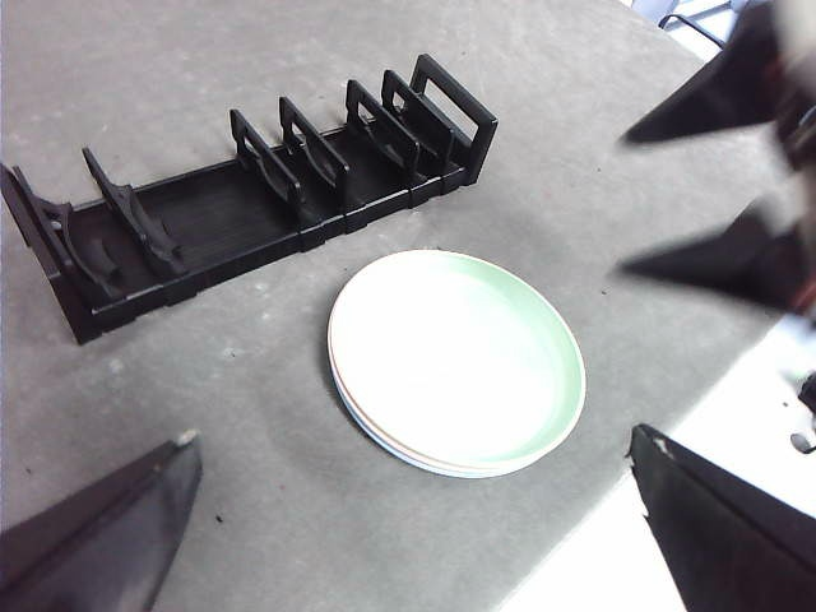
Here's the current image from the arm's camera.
The gripper needs to line up with the plates near (457,361); what side-to-side move does that take? No need to be exact.
Answer:
That's 3 cm right.
The plates near (457,361) — how far ahead of the fingertips along the approach axis? No need to be exact.
Answer:
33 cm or so.
